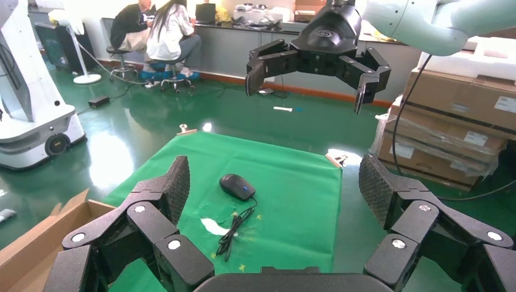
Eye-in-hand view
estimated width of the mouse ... 5.7 cm.
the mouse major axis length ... 9.8 cm.
